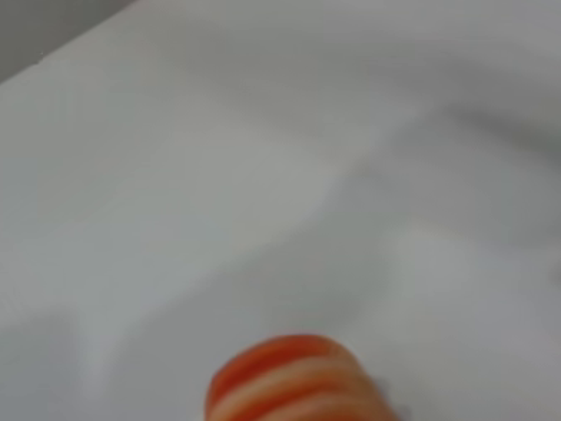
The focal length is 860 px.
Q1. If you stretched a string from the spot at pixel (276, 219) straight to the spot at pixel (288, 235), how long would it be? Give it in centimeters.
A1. A string stretched from the spot at pixel (276, 219) to the spot at pixel (288, 235) would measure 1.4 cm.

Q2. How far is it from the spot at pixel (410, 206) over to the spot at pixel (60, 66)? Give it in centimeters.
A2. From the spot at pixel (410, 206) to the spot at pixel (60, 66) it is 33.0 cm.

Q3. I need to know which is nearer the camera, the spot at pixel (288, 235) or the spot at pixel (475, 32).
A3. Between the spot at pixel (288, 235) and the spot at pixel (475, 32), the one more in the foreground is the spot at pixel (288, 235).

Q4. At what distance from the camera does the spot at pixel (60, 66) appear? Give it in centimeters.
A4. The depth of the spot at pixel (60, 66) is 61.0 cm.

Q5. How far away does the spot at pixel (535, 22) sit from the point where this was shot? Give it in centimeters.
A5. In this image, the depth of the spot at pixel (535, 22) is roughly 45.5 cm.

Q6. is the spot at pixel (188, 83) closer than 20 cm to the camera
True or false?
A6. false

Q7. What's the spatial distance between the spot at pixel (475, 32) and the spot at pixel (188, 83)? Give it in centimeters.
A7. The 3D distance between the spot at pixel (475, 32) and the spot at pixel (188, 83) comes to 17.1 cm.

